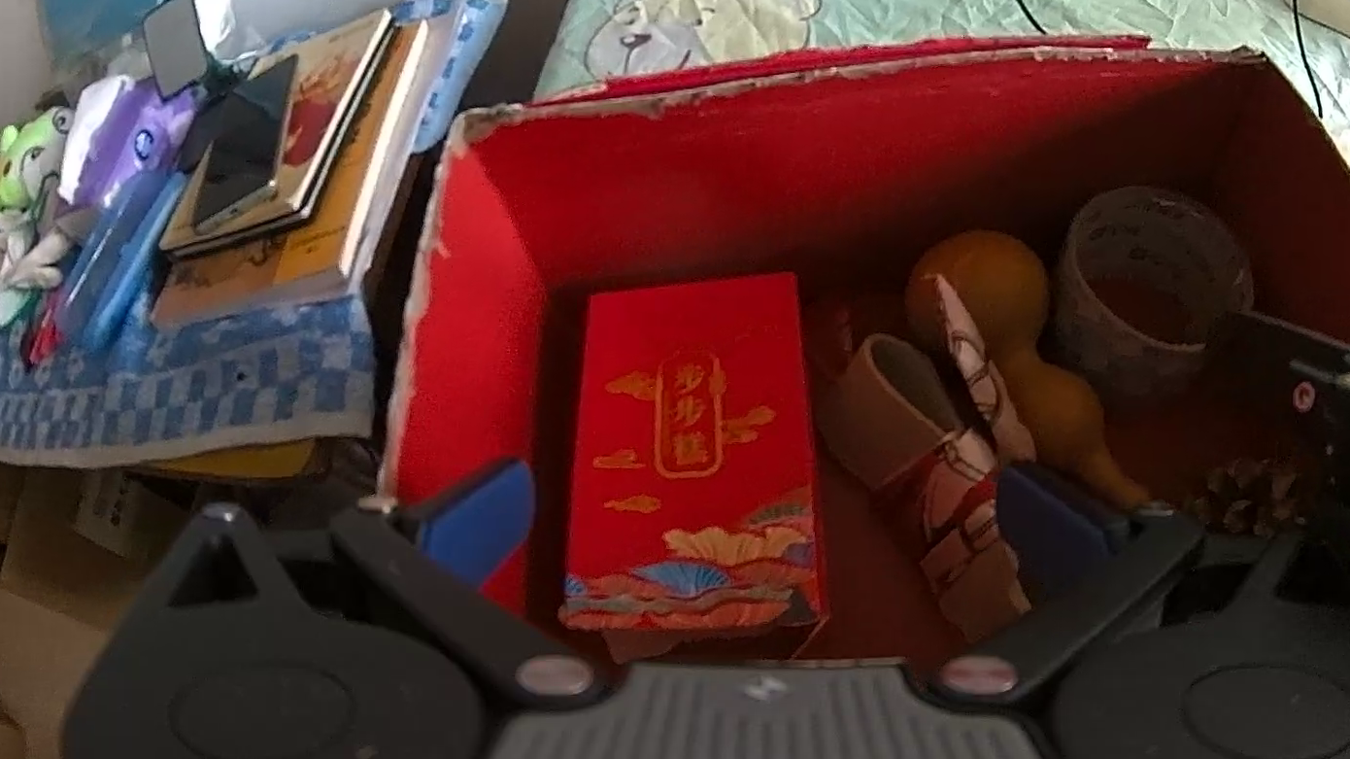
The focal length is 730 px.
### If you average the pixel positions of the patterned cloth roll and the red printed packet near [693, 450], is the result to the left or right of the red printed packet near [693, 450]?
right

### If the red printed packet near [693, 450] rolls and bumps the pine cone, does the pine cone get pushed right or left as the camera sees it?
right

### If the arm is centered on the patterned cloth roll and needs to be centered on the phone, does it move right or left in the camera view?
left

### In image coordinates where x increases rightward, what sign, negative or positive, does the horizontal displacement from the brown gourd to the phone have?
negative

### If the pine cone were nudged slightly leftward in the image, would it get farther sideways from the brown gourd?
no

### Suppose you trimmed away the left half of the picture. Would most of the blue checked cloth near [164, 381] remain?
no

